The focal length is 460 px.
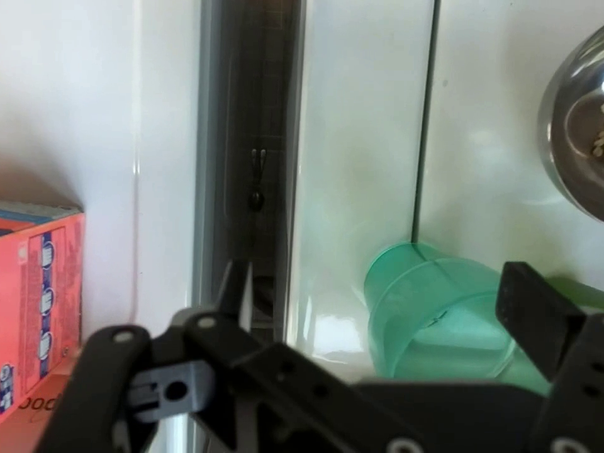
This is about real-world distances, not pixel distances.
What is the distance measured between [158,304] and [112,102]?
0.459 feet

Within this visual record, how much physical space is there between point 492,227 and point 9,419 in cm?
33.5

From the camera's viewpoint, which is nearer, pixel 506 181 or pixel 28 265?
pixel 28 265

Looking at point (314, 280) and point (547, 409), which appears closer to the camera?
point (547, 409)

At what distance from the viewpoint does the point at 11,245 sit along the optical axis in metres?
0.223

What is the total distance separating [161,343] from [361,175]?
22.4cm

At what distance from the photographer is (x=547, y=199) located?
0.322 m

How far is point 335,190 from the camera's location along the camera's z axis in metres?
0.315

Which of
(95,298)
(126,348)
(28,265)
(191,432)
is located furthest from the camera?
(191,432)

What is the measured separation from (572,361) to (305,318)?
24.3 cm

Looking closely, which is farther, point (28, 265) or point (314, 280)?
point (314, 280)

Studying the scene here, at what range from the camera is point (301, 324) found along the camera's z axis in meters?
0.330

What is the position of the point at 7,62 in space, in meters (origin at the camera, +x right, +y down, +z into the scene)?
(-0.189, -0.105, 0.290)

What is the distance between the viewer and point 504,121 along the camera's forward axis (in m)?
0.313

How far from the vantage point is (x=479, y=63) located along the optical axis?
1.004 feet

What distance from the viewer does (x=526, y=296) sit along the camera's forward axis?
0.143 m

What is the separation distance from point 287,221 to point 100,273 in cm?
13.6

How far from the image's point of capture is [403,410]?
87 mm

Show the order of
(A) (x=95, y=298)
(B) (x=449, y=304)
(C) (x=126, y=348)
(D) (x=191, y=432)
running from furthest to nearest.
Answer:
(D) (x=191, y=432) > (A) (x=95, y=298) > (B) (x=449, y=304) > (C) (x=126, y=348)

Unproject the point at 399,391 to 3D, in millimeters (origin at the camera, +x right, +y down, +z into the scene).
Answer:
(20, 33, 94)

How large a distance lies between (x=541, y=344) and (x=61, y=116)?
298 millimetres

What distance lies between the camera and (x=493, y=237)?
325 mm

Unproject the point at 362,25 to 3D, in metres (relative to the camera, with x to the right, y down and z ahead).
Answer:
(0.038, -0.129, 0.299)
